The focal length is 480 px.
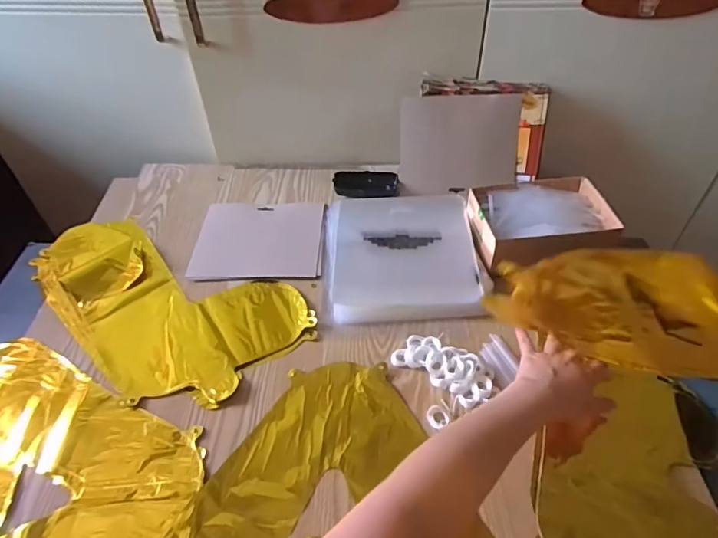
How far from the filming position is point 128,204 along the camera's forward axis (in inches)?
33.82

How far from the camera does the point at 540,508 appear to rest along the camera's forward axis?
0.487 m

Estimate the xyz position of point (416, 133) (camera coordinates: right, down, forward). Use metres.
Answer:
(0.097, -0.226, 0.809)

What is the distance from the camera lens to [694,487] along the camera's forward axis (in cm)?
49.4

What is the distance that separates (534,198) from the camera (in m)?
0.720

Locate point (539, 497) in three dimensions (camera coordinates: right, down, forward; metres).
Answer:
(0.184, 0.234, 0.494)

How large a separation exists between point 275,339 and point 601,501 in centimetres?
41.0

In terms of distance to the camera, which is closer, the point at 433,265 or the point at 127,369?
the point at 127,369

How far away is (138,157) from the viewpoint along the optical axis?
4.911ft

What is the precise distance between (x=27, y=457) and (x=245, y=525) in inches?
10.67

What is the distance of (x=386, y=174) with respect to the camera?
872mm

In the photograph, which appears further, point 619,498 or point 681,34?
point 681,34

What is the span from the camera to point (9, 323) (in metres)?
0.770

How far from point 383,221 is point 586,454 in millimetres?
412

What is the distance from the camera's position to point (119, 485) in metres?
0.523

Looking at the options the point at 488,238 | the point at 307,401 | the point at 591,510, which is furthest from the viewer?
the point at 488,238

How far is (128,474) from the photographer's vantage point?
0.531 m

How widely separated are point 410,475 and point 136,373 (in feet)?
1.358

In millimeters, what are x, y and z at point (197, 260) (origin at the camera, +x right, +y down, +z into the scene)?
(-256, -14, 769)

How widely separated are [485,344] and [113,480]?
0.462m

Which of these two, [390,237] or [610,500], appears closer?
[610,500]

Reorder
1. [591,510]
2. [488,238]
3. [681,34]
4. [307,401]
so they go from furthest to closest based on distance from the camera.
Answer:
1. [681,34]
2. [488,238]
3. [307,401]
4. [591,510]

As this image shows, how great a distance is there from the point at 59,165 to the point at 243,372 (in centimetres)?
96.2
